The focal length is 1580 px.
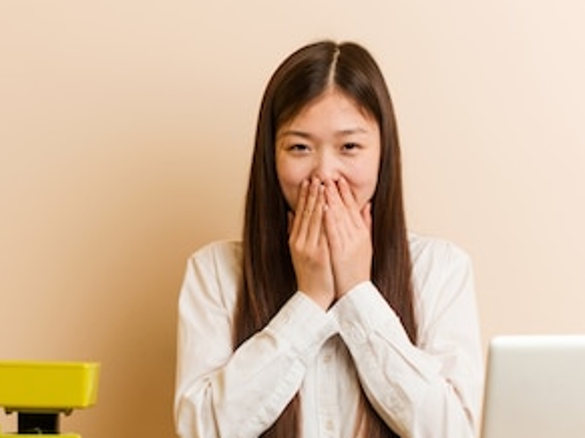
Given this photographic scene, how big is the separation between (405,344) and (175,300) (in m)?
0.77

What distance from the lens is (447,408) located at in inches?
103

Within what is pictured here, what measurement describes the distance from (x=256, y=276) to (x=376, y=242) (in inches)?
9.1

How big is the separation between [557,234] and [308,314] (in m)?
0.85

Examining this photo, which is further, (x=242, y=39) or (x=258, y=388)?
(x=242, y=39)

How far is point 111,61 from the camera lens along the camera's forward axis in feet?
10.6

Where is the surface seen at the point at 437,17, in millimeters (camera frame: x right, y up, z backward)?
(299, 419, -3305)

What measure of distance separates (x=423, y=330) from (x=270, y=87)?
0.52 metres

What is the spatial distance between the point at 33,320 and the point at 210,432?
0.73 m

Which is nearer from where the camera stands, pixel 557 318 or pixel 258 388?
pixel 258 388

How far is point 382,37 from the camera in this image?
10.8 ft

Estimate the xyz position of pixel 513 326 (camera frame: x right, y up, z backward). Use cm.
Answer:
(46, -22, -330)

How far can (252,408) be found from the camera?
8.54 feet

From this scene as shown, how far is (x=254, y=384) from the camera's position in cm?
260

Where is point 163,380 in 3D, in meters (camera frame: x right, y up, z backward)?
(-0.27, -0.34, -3.27)

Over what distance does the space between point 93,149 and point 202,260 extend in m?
0.50

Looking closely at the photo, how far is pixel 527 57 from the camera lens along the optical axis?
332cm

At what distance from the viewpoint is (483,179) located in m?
3.30

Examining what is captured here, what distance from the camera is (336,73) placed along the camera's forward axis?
112 inches

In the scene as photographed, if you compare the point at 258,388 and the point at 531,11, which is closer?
the point at 258,388

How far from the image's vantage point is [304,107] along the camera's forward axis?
2810 millimetres
